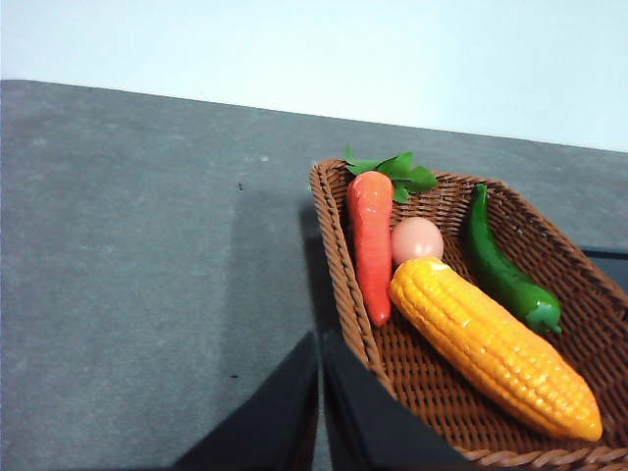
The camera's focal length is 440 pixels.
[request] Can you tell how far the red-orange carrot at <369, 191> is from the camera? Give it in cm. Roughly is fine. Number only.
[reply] 36
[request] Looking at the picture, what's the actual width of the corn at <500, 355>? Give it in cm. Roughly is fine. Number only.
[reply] 4
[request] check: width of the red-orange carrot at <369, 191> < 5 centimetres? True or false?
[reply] true
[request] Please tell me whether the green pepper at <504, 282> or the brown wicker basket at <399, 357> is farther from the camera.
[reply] green pepper
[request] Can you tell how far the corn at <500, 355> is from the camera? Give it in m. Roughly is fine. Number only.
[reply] 0.24
